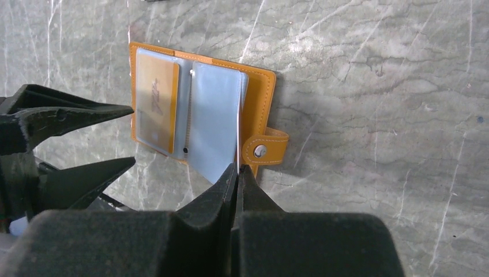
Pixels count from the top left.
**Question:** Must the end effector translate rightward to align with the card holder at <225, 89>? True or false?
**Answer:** false

